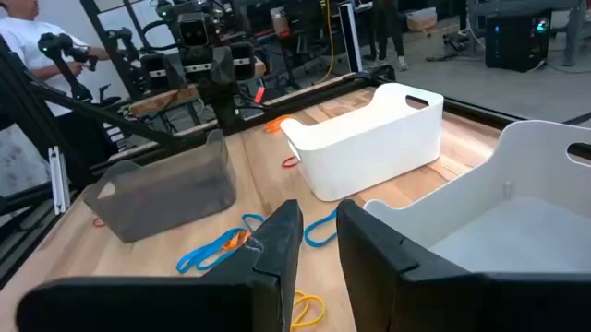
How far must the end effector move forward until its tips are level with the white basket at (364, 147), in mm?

~242 mm

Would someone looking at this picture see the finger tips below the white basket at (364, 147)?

Yes

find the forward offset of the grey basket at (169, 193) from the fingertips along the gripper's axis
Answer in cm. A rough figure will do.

~27 cm

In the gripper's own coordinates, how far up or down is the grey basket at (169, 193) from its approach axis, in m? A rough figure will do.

Down by 0.12 m

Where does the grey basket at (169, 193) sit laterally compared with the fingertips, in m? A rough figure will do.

Left by 0.18 m

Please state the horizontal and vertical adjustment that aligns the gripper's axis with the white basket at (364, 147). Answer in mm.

Right by 69 mm / down by 49 mm

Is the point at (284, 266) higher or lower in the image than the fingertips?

Lower

